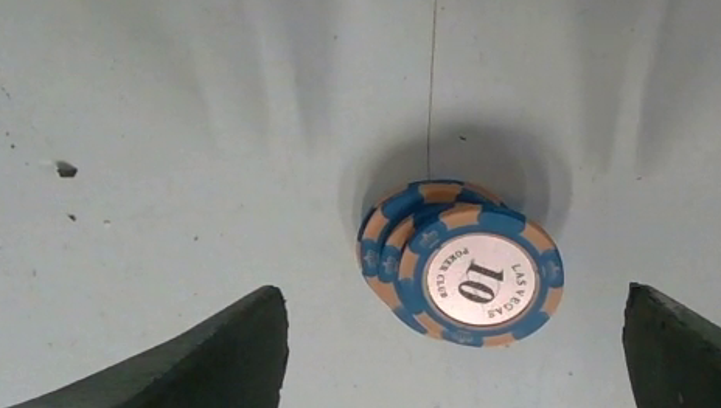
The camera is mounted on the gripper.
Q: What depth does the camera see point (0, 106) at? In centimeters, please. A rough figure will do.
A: Approx. 18 cm
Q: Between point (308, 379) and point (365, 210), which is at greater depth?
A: Point (308, 379)
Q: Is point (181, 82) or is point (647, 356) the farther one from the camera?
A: Point (181, 82)
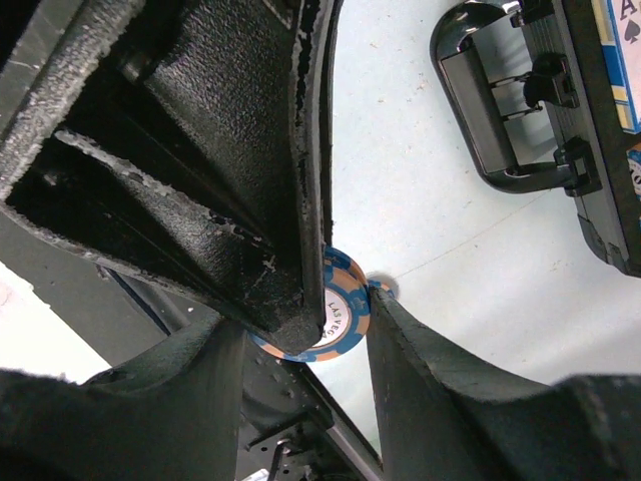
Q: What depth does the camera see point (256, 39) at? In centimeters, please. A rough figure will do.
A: Approx. 7 cm
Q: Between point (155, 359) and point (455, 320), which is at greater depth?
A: Point (455, 320)
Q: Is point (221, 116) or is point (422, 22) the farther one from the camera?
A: Point (422, 22)
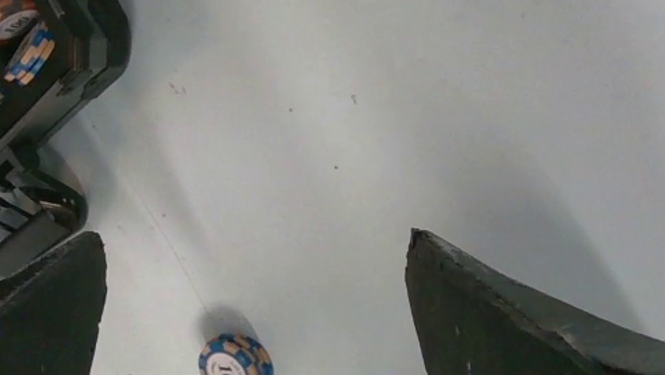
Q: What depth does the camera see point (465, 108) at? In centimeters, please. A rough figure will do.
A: Approx. 27 cm
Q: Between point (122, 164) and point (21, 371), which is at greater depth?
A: Point (122, 164)
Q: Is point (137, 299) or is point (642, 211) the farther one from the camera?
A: Point (137, 299)
